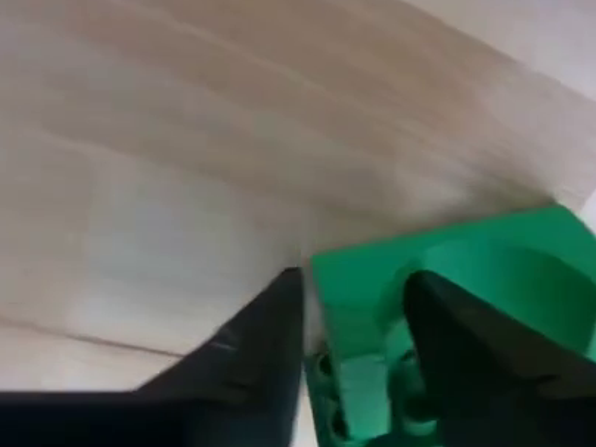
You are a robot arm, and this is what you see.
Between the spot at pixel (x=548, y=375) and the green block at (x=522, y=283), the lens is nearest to the spot at pixel (x=548, y=375).
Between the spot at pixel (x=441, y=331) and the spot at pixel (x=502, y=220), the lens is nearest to the spot at pixel (x=441, y=331).
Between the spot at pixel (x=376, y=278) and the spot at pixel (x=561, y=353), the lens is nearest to the spot at pixel (x=561, y=353).
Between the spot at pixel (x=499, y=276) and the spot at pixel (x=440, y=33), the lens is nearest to the spot at pixel (x=440, y=33).
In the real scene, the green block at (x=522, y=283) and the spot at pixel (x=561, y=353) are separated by 4 centimeters, point to point.
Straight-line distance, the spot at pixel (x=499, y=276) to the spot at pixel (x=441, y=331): 3 centimeters.
